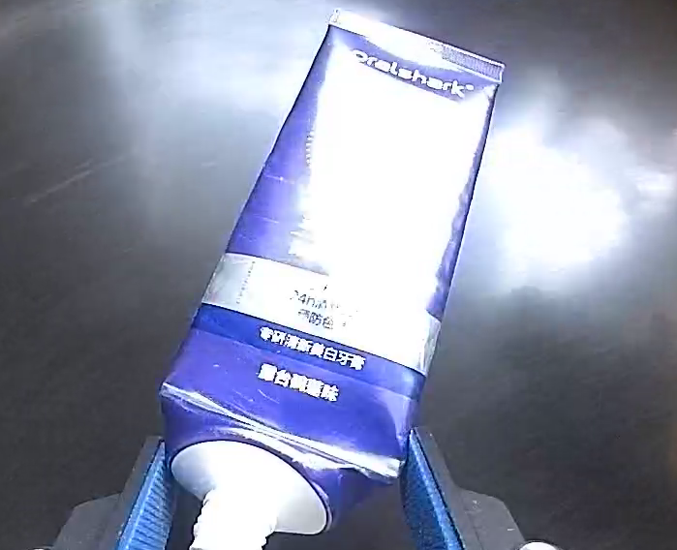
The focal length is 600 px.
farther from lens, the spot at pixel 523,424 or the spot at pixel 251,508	the spot at pixel 523,424
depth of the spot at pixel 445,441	0.197 m
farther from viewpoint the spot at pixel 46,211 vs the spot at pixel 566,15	the spot at pixel 566,15
